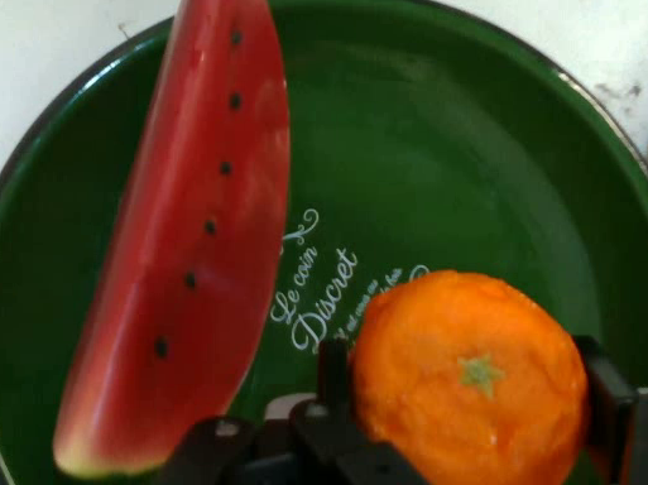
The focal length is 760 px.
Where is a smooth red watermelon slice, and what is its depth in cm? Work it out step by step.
Location: (191, 255)
Edges: (129, 473), (268, 7)
Size in pixels = sqrt((268 - 129)^2 + (473 - 7)^2) = 486 px
True size ≈ 14.5 cm
Depth = focal length * true size / size in pixels = 760 * 14.5 / 486 = 22.7 cm
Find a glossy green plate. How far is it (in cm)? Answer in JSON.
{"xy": [479, 129], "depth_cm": 27.6}
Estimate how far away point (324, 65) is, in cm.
28.0
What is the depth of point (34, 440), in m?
0.232
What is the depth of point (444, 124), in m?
0.279
